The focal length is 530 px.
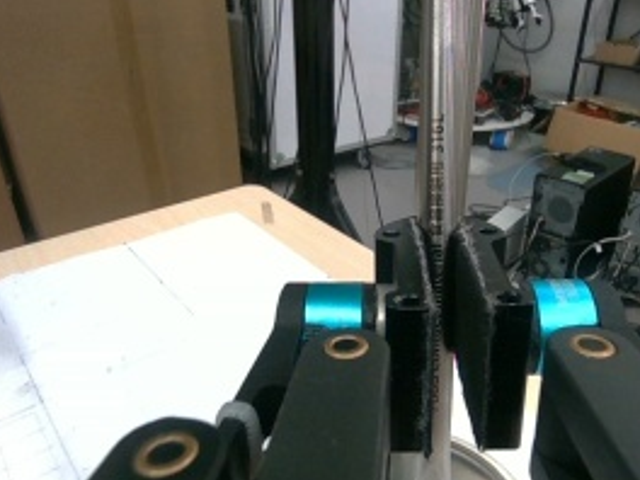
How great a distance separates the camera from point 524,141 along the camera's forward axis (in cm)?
298.0

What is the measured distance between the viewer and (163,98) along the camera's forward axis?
183.1cm

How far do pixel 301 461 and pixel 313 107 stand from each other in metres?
1.291

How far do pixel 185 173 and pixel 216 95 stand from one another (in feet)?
0.984

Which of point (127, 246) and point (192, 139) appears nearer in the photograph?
point (127, 246)

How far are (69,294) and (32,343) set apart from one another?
0.071m

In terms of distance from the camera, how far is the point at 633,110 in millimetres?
2502

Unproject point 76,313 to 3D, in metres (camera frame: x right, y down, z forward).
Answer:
(-0.212, 0.065, 0.490)

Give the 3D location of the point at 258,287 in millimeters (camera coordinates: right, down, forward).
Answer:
(-57, 46, 518)

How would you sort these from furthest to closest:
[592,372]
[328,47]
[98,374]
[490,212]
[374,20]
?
[374,20] > [490,212] > [328,47] > [98,374] > [592,372]

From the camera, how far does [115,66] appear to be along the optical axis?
171.8cm

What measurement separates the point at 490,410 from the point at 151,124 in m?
1.900

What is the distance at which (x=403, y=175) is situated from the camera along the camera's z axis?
258.0cm

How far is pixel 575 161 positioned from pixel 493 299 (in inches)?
70.84

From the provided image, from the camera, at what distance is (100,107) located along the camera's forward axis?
68.36 inches

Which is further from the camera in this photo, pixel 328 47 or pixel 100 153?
pixel 100 153

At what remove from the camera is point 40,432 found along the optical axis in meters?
0.372

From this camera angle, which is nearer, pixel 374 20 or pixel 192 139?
pixel 192 139

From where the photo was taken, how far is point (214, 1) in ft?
5.938

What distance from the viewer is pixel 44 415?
15.19 inches

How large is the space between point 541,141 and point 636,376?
3.226m

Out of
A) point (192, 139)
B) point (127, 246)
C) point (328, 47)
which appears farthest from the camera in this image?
point (192, 139)

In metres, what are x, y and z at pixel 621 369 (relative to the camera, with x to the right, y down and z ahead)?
(0.037, 0.016, 0.060)
